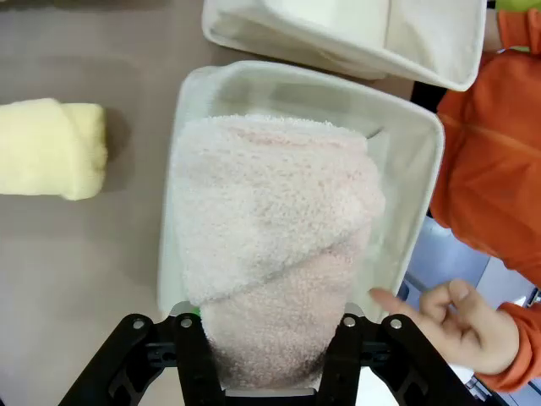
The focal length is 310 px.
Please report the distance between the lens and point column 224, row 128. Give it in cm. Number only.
9.2
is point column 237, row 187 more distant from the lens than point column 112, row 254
no
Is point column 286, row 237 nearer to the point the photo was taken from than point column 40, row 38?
yes
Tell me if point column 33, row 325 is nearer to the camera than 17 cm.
no
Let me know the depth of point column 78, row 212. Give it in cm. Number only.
26.4
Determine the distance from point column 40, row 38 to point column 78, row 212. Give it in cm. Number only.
17.6
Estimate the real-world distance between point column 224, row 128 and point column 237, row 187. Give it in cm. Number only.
1.9
